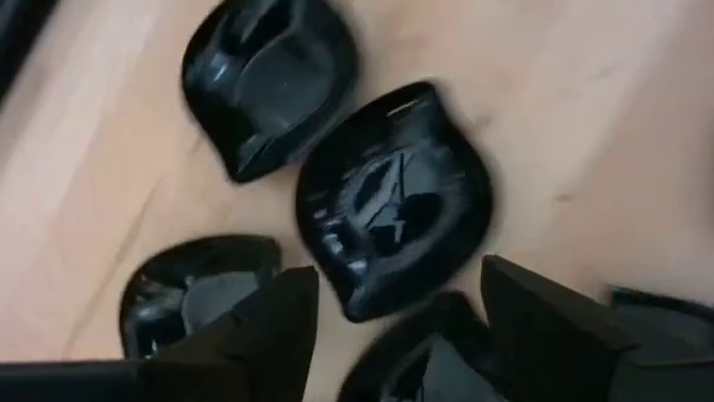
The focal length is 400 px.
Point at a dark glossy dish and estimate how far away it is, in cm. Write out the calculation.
Position in the image: (396, 190)
Edge pixels: (309, 248), (477, 154)
Size in the image = √((477 - 309)² + (248 - 154)²) = 193 px
Physical size ≈ 8.4 cm
Distance from the camera = focal length · physical size / size in the image = 400 · 8.4 / 193 = 17.4 cm
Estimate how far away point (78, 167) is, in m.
0.227
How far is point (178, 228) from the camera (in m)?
0.216
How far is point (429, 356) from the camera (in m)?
0.171
